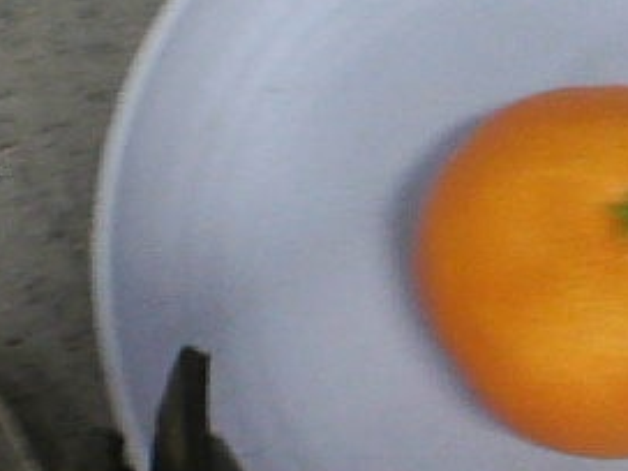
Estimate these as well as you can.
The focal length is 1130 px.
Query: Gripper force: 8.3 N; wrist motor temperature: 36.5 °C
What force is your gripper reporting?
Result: My gripper is reporting a force of 8.3 N.
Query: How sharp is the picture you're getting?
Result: Soft, slightly blurry and grainy.
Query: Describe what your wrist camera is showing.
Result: A round orange fruit, partly out of frame on the right, sits on a pale bluish-white plate on a mottled grey-brown surface, with a dark shape poking in at the lower left.
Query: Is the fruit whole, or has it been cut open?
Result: The part of the fruit that I can see looks whole and unpeeled.
Query: What's the z-distance of pixel [368, 243] from the camera (millimeters)?
Result: 269
Query: What is the distance between the camera and the orange @ [617, 268] (millimeters)?
Result: 210
